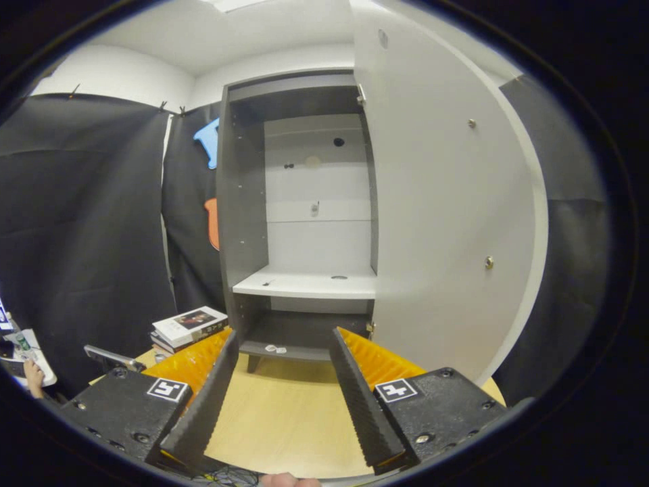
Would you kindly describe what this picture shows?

A fisheye view shows a gripper with black and orange jaws in front of an open grey cabinet on a light wooden surface, with stacked books to the left and dark curtains around.

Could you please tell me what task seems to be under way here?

A two-jawed gripper seems to be approaching or working with an open piece of furniture.

Estimate the distance that separates the spot at (x=233, y=209) and the cabinet at pixel (x=309, y=223). Report lengths in millimeters.

approximately 281 mm

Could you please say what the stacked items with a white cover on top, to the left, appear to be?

They appear to be a small stack of books.

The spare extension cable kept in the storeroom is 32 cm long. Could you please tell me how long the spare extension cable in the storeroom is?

It is 32 cm long.

